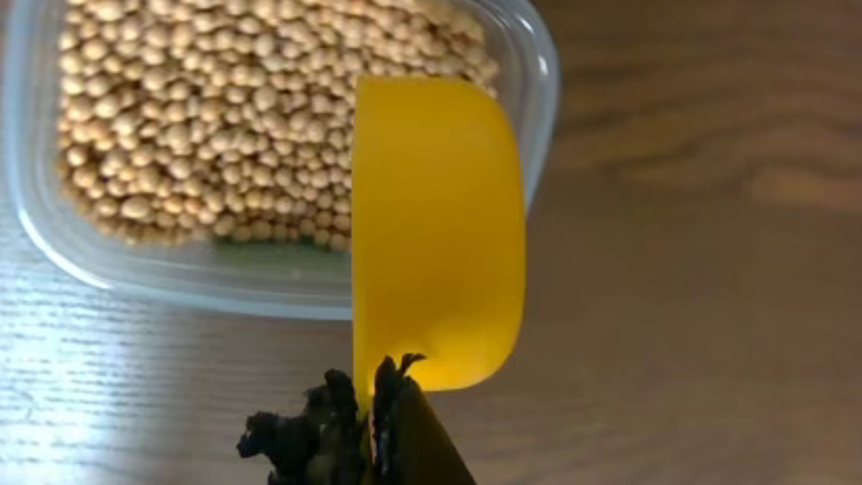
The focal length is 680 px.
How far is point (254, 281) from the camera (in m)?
0.22
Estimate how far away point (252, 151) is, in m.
0.22
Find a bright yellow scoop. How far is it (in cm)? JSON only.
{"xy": [438, 174], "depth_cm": 11.2}
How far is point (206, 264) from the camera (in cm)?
21.6
